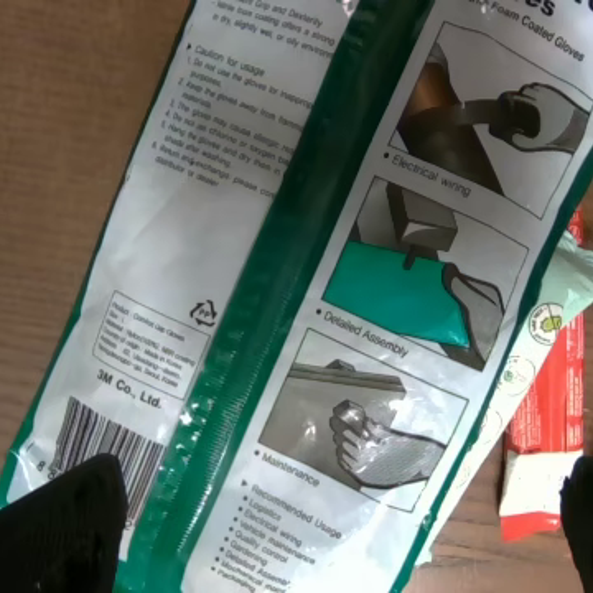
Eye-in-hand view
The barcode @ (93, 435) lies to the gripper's left.
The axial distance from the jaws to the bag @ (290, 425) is 5.1 cm.
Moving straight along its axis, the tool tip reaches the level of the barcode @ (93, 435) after 5.7 cm.
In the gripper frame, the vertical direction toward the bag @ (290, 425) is down.
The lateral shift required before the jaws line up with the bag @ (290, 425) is 1.3 cm left.
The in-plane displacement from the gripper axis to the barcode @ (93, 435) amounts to 7.5 cm left and 3.7 cm down.
